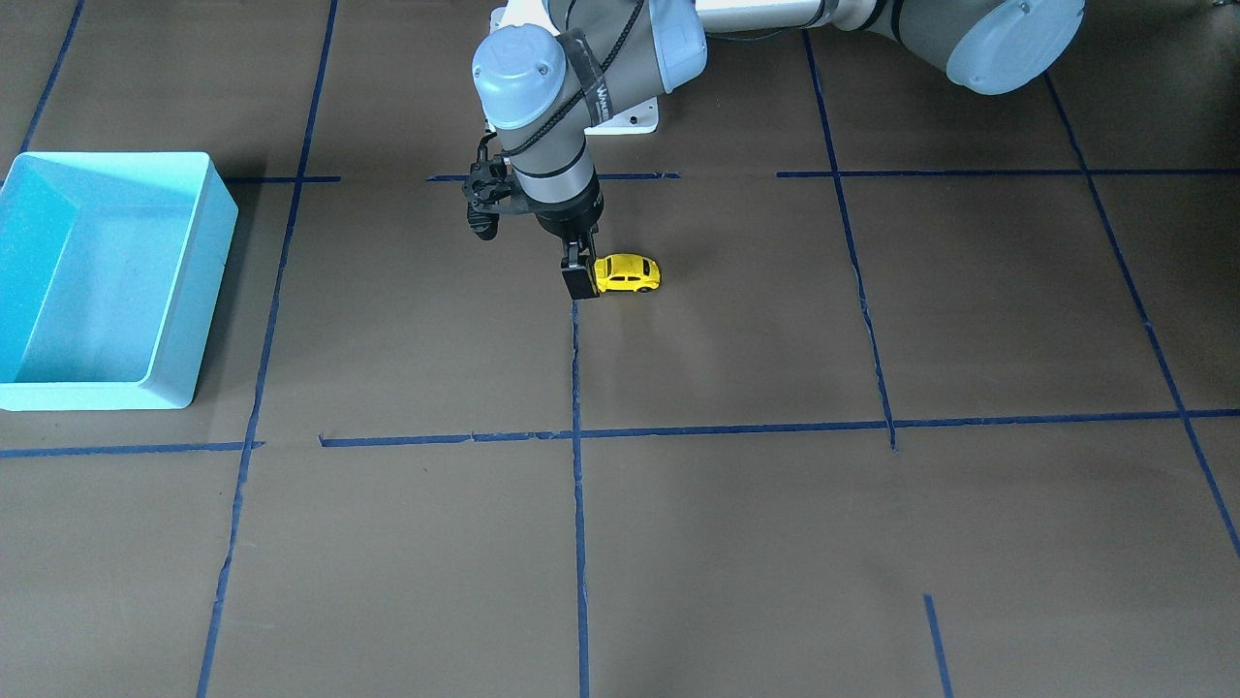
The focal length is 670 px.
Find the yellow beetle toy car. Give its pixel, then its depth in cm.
(612, 271), 89.4 cm
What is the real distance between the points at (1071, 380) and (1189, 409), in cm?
15.5
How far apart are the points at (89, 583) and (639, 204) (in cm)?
81.3
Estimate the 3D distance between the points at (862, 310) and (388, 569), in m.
0.689
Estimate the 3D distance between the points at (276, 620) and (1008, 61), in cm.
95.8
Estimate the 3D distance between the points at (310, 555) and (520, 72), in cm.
57.6
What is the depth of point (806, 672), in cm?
73.6
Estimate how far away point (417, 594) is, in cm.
75.3
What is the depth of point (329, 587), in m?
0.751
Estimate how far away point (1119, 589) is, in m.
0.781
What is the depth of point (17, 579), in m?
0.738
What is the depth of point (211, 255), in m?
0.864
